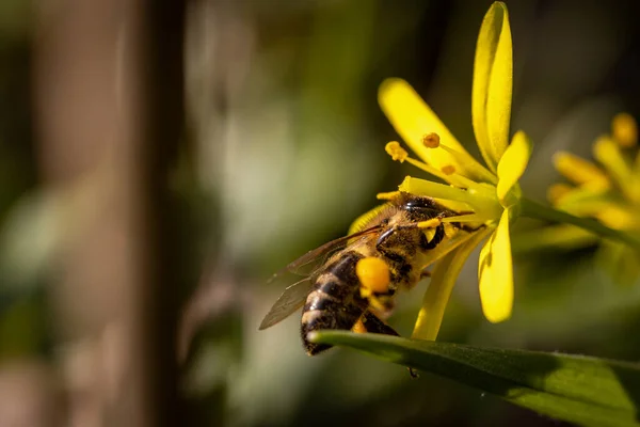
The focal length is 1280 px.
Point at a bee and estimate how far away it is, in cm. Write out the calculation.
Position in the image: (368, 269)
Edge pixels: (261, 329), (447, 209)
Apparent size = √((447 − 261)² + (329 − 209)²) = 221 px
Real size ≈ 1.3 cm
Depth = focal length × real size ÷ apparent size = 1280 × 1.3 ÷ 221 = 7.5 cm
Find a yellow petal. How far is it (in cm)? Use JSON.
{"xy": [496, 273], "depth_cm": 7.0}
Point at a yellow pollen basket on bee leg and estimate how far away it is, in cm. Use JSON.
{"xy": [372, 275], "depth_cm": 7.6}
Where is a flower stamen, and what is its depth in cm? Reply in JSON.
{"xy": [427, 168], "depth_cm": 8.2}
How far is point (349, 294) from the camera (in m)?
0.077
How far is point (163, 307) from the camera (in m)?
0.097
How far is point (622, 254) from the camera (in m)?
0.099
